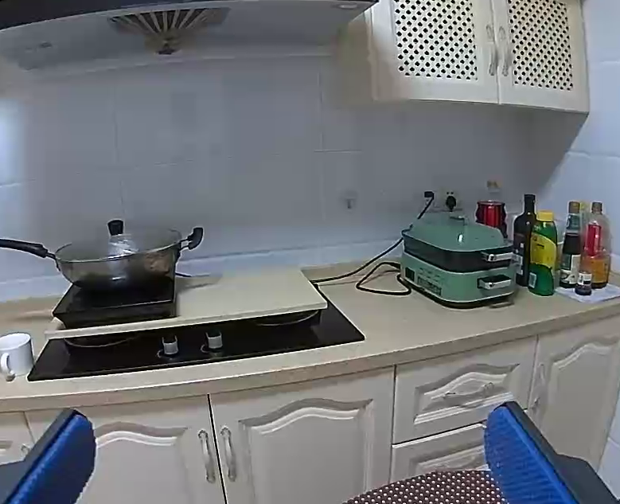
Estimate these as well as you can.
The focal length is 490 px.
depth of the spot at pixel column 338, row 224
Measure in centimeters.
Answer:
152.0
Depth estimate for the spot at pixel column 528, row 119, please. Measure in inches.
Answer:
62.9
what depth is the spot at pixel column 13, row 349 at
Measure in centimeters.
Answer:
88.9
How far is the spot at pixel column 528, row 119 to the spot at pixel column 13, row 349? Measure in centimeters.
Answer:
171.5
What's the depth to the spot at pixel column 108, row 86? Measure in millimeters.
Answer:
1270
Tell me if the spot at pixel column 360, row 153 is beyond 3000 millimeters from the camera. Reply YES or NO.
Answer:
NO
